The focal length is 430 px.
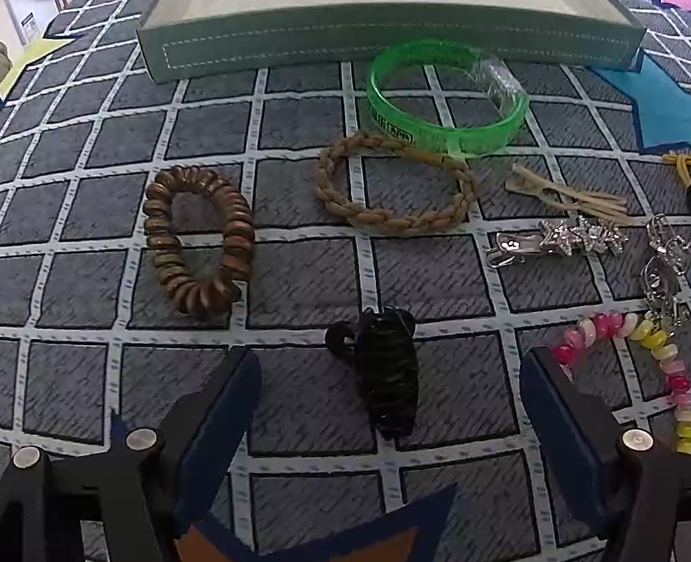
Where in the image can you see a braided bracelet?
[395,187]

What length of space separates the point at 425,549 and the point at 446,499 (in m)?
0.02

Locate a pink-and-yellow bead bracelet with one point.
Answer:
(680, 384)

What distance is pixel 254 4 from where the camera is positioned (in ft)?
0.76

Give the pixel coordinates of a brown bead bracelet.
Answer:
(199, 240)

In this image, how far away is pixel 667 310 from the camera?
5.18 inches

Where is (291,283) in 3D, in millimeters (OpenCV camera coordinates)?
(-18, 1, 143)

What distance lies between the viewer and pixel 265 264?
146mm

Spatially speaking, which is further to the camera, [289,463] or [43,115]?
[43,115]

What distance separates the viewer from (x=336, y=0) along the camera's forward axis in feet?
0.76

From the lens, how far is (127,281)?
0.470 ft

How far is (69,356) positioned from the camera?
129mm

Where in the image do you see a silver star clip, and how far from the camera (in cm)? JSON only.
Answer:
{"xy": [560, 240], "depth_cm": 14.1}

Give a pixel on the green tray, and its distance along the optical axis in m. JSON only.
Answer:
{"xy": [385, 40], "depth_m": 0.191}

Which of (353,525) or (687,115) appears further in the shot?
(687,115)

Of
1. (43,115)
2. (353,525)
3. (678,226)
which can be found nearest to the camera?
(353,525)

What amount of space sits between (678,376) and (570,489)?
0.08 m

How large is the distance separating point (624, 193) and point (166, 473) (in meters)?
0.20

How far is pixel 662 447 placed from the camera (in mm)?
62

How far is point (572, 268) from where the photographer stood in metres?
0.14

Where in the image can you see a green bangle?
[448,103]

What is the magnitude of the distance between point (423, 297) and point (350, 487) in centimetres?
6.4

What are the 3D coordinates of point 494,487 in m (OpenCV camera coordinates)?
(0.041, 0.061, 0.110)
